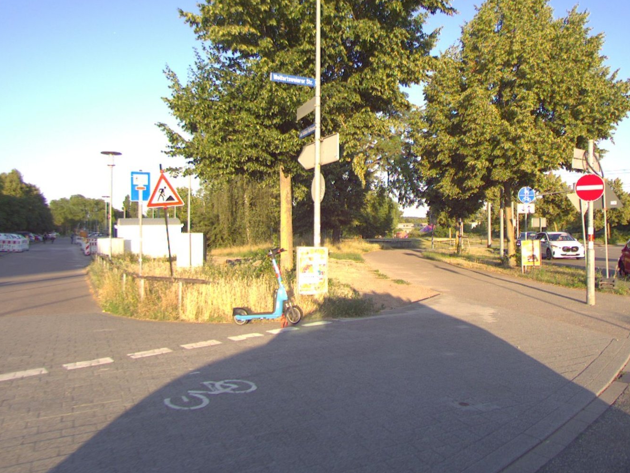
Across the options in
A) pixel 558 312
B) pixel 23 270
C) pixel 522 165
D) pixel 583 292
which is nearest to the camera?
pixel 558 312

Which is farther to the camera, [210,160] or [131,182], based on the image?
[210,160]

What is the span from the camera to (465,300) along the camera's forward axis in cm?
1026

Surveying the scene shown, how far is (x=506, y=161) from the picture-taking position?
59.9ft

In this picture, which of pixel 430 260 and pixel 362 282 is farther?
pixel 430 260

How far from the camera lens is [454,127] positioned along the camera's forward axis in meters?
20.6

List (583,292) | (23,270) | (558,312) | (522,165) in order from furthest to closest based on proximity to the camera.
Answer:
1. (23,270)
2. (522,165)
3. (583,292)
4. (558,312)

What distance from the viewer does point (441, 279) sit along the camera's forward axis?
14413 millimetres

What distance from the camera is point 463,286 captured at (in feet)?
40.7

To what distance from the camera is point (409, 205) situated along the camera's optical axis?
140 ft

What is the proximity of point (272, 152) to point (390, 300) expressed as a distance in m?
5.24

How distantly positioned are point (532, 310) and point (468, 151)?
9590 millimetres

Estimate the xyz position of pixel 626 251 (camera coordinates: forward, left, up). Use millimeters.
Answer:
(16262, -11017, -495)

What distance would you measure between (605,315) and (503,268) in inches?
375

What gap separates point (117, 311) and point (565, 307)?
9.03m

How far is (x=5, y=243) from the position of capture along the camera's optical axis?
42055 millimetres

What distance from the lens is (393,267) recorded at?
61.6 feet

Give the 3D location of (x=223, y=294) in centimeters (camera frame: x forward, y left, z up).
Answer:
(890, 169, -105)

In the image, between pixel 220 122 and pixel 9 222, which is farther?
pixel 9 222

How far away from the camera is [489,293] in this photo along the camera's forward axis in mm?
11398

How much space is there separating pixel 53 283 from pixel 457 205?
22002 millimetres

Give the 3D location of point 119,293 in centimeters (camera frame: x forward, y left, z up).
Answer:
(1060, 430, -119)

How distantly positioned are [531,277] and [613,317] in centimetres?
690
